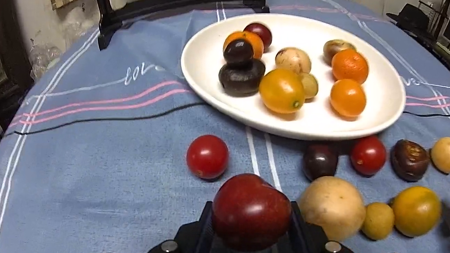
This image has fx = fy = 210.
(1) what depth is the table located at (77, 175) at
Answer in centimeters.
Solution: 14.5 cm
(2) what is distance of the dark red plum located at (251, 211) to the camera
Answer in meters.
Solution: 0.093 m
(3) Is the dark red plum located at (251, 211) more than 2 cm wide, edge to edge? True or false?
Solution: True
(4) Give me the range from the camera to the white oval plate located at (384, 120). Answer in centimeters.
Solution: 15.9 cm
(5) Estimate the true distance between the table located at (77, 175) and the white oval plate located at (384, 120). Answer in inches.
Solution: 11.0 in
